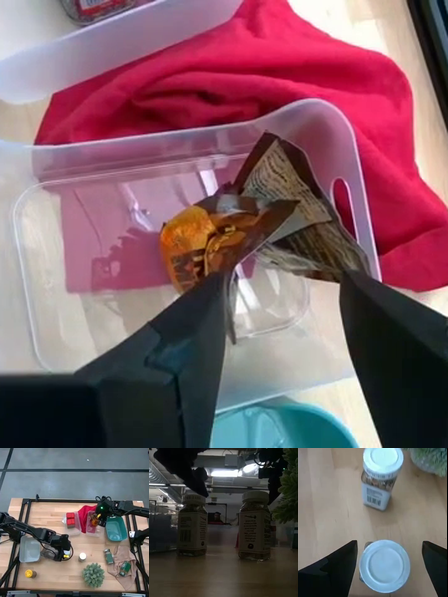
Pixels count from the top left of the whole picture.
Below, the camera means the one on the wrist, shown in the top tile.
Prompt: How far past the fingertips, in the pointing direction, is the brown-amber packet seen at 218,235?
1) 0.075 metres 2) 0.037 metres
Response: 1

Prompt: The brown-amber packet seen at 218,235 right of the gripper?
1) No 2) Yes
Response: 1

